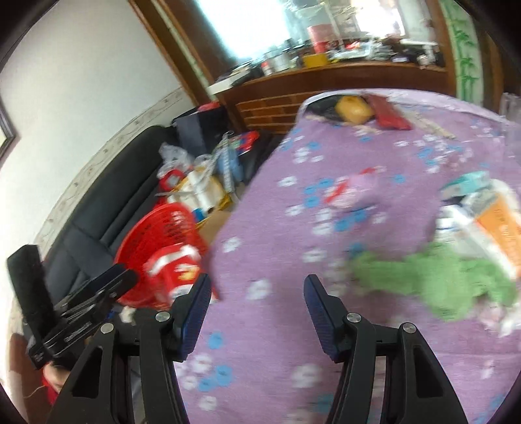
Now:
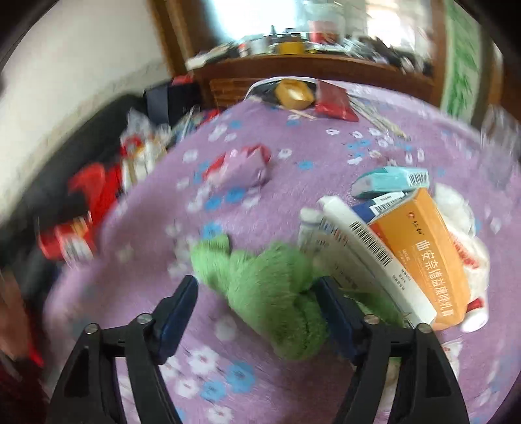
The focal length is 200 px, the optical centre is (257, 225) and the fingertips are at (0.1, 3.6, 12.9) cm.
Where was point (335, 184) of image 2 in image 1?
[430, 192]
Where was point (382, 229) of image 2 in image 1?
[483, 223]
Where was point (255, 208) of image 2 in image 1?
[386, 223]
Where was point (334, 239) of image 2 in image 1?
[459, 236]
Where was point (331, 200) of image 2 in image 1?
[449, 207]
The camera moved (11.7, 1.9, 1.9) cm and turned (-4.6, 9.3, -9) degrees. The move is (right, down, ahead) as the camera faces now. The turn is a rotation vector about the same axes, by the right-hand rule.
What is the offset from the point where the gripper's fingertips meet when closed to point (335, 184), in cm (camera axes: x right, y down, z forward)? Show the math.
Same point in image 1: (430, 192)
Lens distortion: too large to triangulate
Depth ≈ 21.3 cm
Right of the camera ≈ 9.0 cm
Down from the camera ≈ -4.6 cm
Offset = (right, down, depth) - fingertips = (9.0, -4.6, 21.3) - (0.1, 3.6, 12.9) = (8.9, -8.2, 8.4) cm
Is that point where the fingertips would close? no
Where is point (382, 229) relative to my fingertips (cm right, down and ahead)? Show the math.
Same point in image 1: (483, 223)
Lens distortion: too large to triangulate
Depth ≈ 11.0 cm
Right of the camera ≈ 8.0 cm
Down from the camera ≈ 0.3 cm
Offset = (right, down, depth) - fingertips = (8.0, 0.3, 11.0) - (0.1, 3.6, 12.9) = (7.9, -3.3, -1.9) cm
Is that point where the fingertips would close? no
